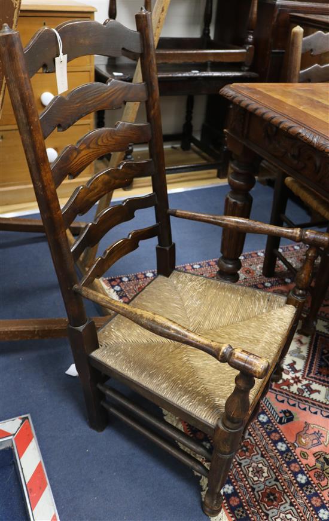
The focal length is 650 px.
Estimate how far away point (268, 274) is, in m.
2.418
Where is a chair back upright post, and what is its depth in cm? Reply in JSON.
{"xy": [157, 144], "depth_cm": 163.9}
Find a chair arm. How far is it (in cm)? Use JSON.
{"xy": [181, 333], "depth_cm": 127.3}
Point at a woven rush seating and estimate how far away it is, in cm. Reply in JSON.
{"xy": [186, 360], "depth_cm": 151.3}
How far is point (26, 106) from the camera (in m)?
1.246
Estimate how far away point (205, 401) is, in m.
1.411
